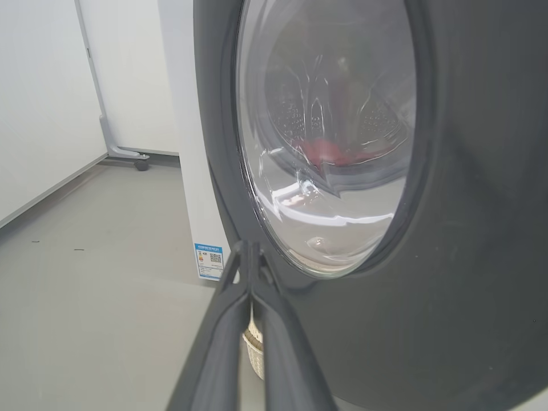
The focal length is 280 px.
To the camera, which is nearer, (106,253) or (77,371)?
(77,371)

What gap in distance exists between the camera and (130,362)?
1.443 ft

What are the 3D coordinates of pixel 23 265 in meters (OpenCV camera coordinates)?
(-0.537, 0.129, 0.531)

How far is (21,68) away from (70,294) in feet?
2.213

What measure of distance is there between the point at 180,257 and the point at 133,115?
68.0cm

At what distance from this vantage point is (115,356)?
17.37 inches

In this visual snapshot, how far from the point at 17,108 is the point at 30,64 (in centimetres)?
13.5

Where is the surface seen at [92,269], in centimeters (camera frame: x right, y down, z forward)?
(-39.8, 14.1, 56.8)

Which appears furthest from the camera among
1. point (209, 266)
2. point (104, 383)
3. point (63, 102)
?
point (63, 102)

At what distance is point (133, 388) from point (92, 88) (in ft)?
3.370

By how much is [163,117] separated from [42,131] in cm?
39.2

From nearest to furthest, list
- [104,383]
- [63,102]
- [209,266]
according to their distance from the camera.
[104,383], [209,266], [63,102]

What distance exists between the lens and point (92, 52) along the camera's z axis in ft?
3.065

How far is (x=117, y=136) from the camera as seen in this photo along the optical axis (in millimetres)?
1085

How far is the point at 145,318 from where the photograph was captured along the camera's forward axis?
51.1 centimetres

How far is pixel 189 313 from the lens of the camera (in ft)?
1.769

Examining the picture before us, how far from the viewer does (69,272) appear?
55.0 centimetres

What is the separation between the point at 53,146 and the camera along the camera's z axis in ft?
2.789

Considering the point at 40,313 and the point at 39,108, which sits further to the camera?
the point at 39,108

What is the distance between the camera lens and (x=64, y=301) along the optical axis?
1.623ft

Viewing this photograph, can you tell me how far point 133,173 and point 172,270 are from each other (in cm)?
48.1

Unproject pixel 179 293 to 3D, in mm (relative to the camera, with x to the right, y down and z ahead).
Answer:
(-201, 187, 571)
